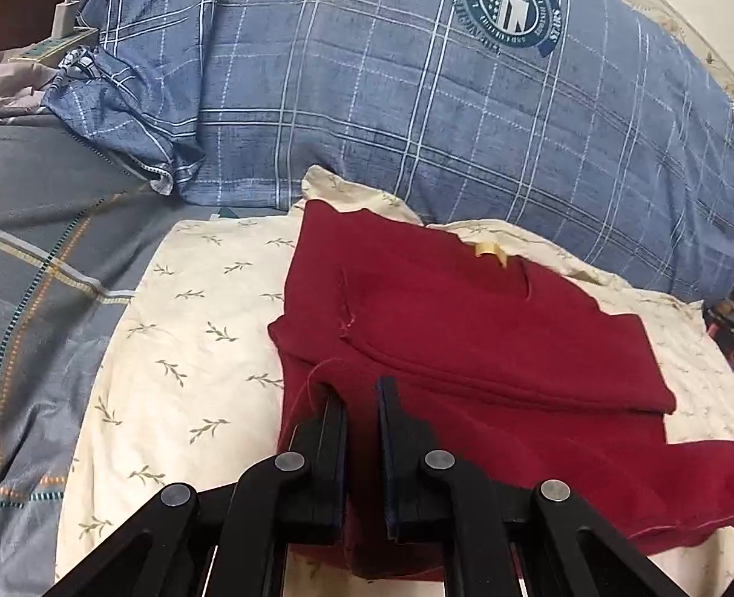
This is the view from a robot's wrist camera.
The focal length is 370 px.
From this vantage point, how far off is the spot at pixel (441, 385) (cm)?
24.7
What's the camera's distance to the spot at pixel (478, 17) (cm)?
34.8
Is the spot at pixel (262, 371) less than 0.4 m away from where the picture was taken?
yes
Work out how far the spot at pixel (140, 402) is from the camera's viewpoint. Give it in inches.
8.0
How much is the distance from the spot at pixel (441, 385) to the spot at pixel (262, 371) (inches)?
4.7
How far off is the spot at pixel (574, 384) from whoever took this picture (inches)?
10.6
